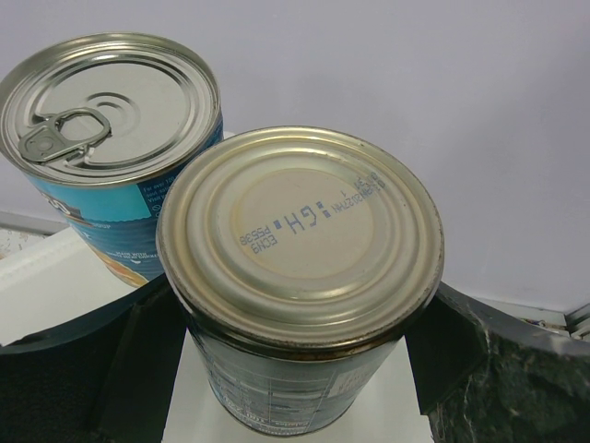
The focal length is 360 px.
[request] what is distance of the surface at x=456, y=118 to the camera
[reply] 0.337 m
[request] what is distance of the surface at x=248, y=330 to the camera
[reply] 0.078 m
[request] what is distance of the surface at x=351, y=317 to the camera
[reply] 0.081 m
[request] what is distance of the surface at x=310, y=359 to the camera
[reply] 0.080 m
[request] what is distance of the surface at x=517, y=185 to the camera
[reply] 0.389 m
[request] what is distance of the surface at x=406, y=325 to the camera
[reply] 0.084 m
